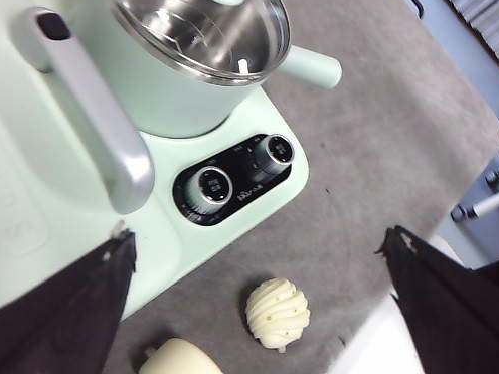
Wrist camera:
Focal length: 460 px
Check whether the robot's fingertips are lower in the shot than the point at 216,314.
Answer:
no
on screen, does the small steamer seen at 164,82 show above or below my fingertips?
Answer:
above
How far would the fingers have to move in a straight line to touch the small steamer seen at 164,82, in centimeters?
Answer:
21.4 centimeters
